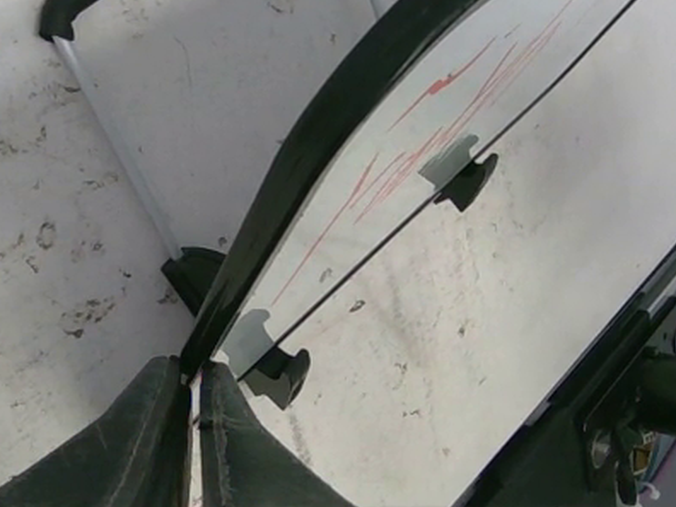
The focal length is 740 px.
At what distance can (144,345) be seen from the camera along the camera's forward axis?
0.26m

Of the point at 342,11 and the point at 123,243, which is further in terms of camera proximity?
the point at 342,11

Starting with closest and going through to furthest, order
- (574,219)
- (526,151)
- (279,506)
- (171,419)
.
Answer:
(279,506) < (171,419) < (526,151) < (574,219)

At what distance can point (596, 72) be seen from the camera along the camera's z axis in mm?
527

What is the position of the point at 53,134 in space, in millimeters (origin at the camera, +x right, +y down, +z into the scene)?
(-92, -39, 230)

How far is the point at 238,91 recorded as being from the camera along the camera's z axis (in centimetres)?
29.0

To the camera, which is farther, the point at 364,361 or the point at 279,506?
the point at 364,361

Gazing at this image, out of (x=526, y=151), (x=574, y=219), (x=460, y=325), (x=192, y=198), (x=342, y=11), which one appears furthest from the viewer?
(x=574, y=219)

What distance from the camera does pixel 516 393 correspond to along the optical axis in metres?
0.49

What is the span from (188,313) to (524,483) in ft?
1.03

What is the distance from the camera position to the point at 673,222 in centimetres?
66.8

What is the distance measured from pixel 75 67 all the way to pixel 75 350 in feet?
0.31

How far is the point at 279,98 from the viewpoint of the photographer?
12.06 inches

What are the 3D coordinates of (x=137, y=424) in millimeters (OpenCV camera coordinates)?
(-28, 24, 101)

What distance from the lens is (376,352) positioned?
372mm

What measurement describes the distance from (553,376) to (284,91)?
0.32 meters

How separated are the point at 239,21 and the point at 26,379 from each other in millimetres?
157

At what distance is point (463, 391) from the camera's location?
1.443ft

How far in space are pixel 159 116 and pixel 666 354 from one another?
493 mm

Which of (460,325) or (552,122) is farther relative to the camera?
(552,122)

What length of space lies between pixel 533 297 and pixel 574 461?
14.7 centimetres

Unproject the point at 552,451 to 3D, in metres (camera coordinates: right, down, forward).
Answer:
(0.144, 0.136, 0.528)

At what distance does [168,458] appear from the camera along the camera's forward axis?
10.8 centimetres
